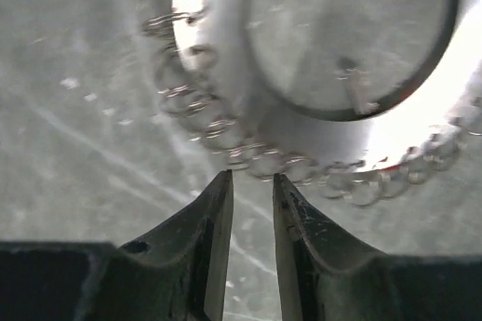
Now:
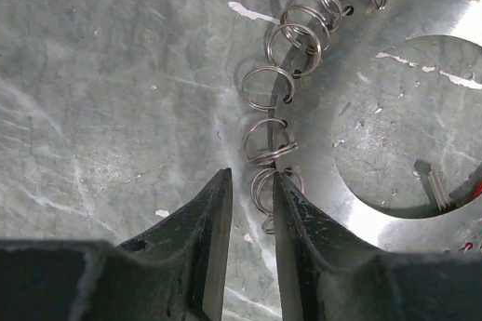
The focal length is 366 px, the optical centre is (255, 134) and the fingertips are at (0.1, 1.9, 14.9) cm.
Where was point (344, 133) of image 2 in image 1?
[259, 15]
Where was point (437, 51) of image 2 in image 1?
out of view
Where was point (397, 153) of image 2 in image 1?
[320, 48]
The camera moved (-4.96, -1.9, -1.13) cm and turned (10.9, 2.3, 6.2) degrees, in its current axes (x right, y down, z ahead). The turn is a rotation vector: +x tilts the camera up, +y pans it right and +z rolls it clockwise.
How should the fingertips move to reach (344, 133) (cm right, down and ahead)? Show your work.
Same point in image 1: (259, 15)
Lens distortion: small
Corrected for the turn = (259, 15) rotated by (-10.9, -2.3, -6.2) degrees = (236, 89)
Parallax in x = 236 - 344 = -108 px
Pixels from centre = 236 - 255 = -19 px
Depth = (focal length · move right - pixels from centre · move ahead) / parallax = (366 · (-4.96) - (-19) · (-1.13)) / (-108) = (-1815.36 - 21.47) / (-108) = -1836.83 / (-108) = 17.0 cm
Right of the camera = (x - centre x) · depth / focal length = (344 - 255) · 17.0 / 366 = 4.1 cm
Down from the camera = (y - centre y) · depth / focal length = (133 - 134) · 17.0 / 366 = 0.0 cm
From the fingertips = (right, down, depth) - fingertips = (4.1, 0.0, 17.0) - (0.1, 1.9, 14.9) = (4.0, -1.9, 2.1) cm
Between the fingers? no
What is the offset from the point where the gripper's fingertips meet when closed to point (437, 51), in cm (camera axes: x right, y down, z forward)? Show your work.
Same point in image 1: out of view, so can't triangulate
Depth by eye ≈ 16.3 cm
Right of the camera = (x - centre x) · depth / focal length = (437 - 255) · 16.3 / 366 = 8.1 cm
Down from the camera = (y - centre y) · depth / focal length = (51 - 134) · 16.3 / 366 = -3.7 cm
From the fingertips = (right, down, depth) - fingertips = (8.1, -3.7, 16.3) - (0.1, 1.9, 14.9) = (8.0, -5.6, 1.4) cm
Between the fingers? no
